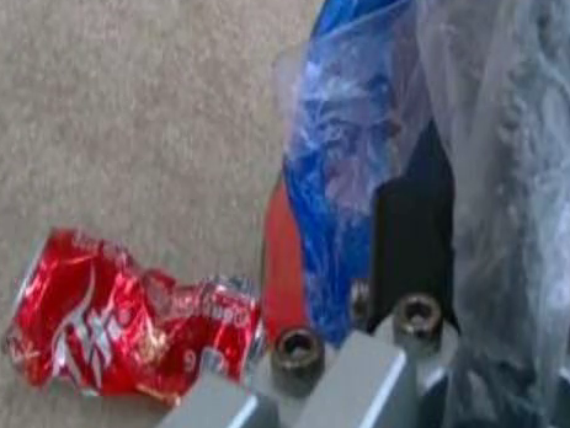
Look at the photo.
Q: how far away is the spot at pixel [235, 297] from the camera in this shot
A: 36 cm
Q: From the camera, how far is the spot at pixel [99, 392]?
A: 34 cm
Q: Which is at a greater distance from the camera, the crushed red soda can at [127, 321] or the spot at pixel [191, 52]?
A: the spot at pixel [191, 52]
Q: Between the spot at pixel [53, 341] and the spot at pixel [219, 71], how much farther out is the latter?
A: 15 cm
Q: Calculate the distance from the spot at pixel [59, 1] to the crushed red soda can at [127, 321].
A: 19 cm
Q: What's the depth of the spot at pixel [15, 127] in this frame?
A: 40 cm
